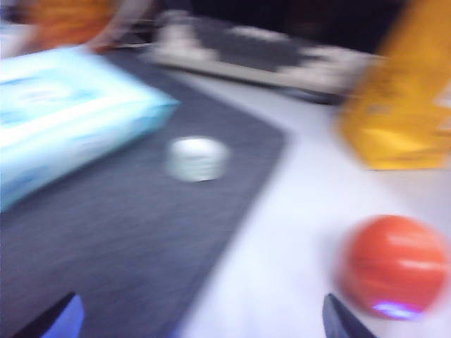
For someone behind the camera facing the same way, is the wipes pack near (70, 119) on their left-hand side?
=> Yes.
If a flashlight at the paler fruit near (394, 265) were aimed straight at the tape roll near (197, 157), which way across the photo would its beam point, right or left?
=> Left.
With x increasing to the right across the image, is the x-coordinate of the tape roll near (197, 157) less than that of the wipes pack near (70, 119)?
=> No.
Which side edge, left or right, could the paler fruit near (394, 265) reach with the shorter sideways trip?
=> Right.
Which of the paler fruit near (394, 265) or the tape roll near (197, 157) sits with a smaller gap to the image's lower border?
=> The paler fruit.
